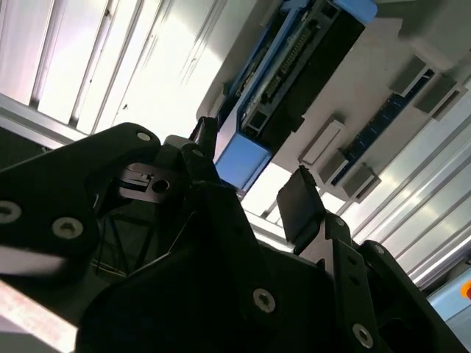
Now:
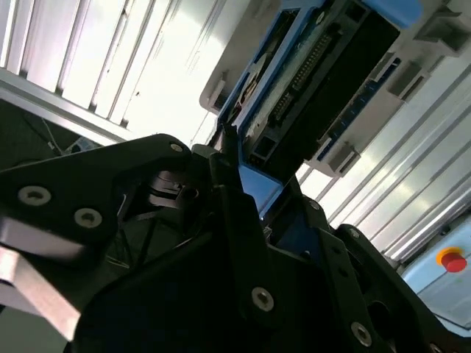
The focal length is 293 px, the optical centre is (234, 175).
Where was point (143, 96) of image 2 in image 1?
[131, 110]
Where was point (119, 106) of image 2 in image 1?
[104, 120]
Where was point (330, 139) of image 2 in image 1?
[346, 161]
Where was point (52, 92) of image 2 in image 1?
[26, 104]
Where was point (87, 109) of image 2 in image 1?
[67, 124]
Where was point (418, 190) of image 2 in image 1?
[444, 213]
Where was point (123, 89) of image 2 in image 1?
[108, 101]
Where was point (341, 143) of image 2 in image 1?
[358, 165]
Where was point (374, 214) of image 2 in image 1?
[391, 240]
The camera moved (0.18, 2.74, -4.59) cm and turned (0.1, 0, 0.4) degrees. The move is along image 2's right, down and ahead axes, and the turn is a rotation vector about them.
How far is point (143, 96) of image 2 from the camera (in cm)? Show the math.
Same point in image 1: (131, 110)
Lens distortion: small
Without the rotation = (131, 110) rotated by (-0.1, 0, -0.4) degrees = (131, 111)
Parallax in y = 111 − 96 = 15 px
Pixels from centre = 111 − 175 = -64 px
Depth = (focal length × move down − pixels from centre × move ahead) ÷ parallax = (293 × 2.74 − (-64) × (-4.59)) ÷ 15 = (802.82 − 293.76) ÷ 15 = 509.06 ÷ 15 = 33.9 cm
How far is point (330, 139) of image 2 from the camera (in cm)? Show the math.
Same point in image 1: (346, 161)
Lens distortion: small
Without the rotation = (346, 161) rotated by (-0.1, 0, -0.4) degrees = (346, 161)
Parallax in y = 161 − 139 = 22 px
Pixels from centre = 161 − 175 = -14 px
Depth = (focal length × move down − pixels from centre × move ahead) ÷ parallax = (293 × 2.74 − (-14) × (-4.59)) ÷ 22 = (802.82 − 64.26) ÷ 22 = 738.56 ÷ 22 = 33.6 cm
